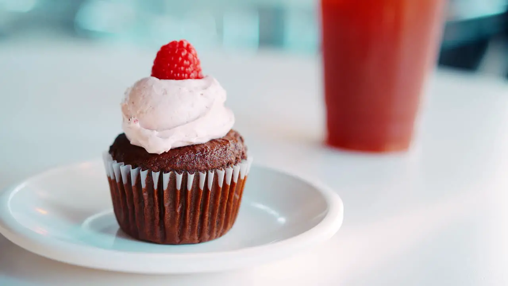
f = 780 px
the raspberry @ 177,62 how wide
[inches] About 0.9 in, judging by the image.
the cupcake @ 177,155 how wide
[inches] About 2.7 in, judging by the image.
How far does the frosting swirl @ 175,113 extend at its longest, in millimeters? It's 51 mm long.
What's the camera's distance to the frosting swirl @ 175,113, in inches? Maybe 14.5 in.
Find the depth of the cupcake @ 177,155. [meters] Estimated at 0.367 m.
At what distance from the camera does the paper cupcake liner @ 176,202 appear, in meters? The paper cupcake liner @ 176,202 sits about 0.370 m away.
